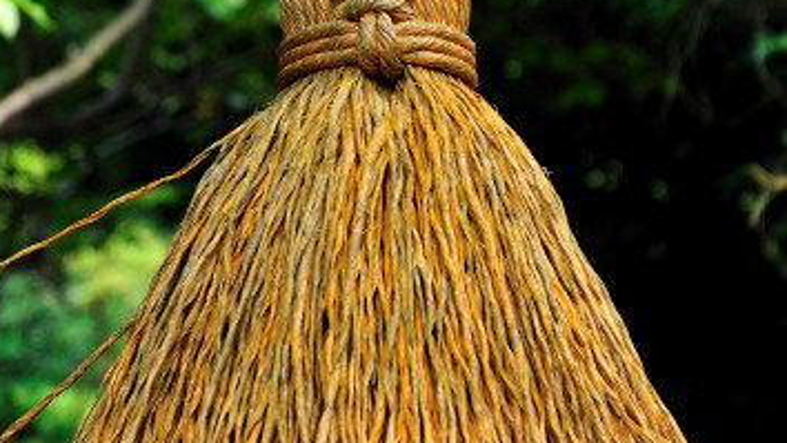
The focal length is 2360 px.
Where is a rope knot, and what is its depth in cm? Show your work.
Pixel: (376, 16)
Edge pixels: (283, 16), (465, 18)
Apparent size = √((465 - 283)² + (18 - 16)²) = 182 px
Actual size ≈ 11.1 cm
Distance from the camera = focal length · actual size / apparent size = 2360 · 11.1 / 182 = 143.9 cm
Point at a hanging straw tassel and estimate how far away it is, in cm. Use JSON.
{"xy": [381, 303], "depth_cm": 129.5}
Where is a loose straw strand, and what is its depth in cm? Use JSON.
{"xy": [61, 234], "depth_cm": 145.6}
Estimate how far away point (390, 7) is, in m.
1.42
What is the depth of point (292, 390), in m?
1.26
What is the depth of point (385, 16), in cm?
141.1
